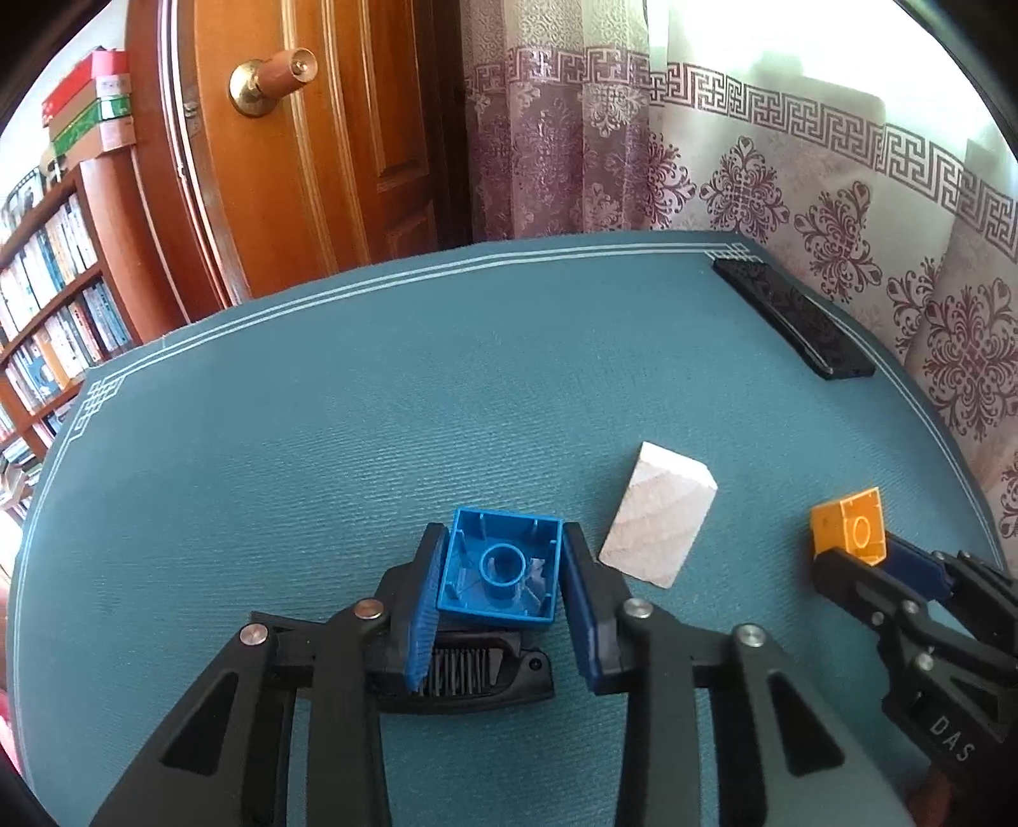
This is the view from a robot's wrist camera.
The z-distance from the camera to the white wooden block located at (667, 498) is 11.9cm.
